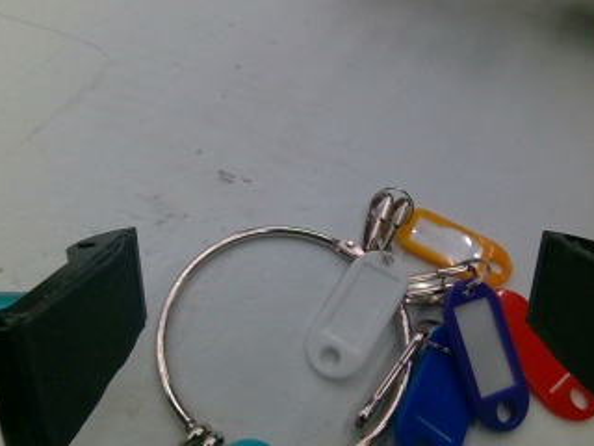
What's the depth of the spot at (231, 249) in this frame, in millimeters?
The camera is 163 mm from the spot at (231, 249).
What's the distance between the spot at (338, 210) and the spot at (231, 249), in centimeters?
roughly 4.9 cm
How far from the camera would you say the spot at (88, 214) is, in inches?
6.7 in from the camera.
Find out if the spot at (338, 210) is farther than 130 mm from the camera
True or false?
True.
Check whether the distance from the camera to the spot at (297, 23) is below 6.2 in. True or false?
False.
